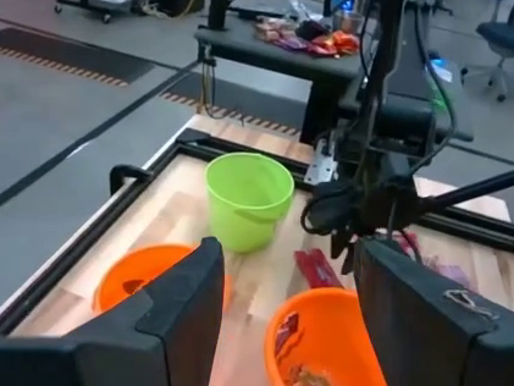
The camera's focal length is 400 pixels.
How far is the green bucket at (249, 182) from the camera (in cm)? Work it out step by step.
Physical size ≈ 17.1 cm
Edge pixels: (249, 153), (249, 251)
Size in the image = 251 − 153 = 98 px
Distance from the camera = focal length × physical size ÷ size in the image = 400 × 17.1 ÷ 98 = 69.8 cm
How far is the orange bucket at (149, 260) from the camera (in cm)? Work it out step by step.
Physical size ≈ 11.5 cm
Edge pixels: (92, 300), (171, 244)
Size in the image = √((171 − 92)² + (300 − 244)²) = 97 px
Distance from the camera = focal length × physical size ÷ size in the image = 400 × 11.5 ÷ 97 = 47.4 cm
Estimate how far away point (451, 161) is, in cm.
275.1
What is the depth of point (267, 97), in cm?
303.0
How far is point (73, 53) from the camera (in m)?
3.277
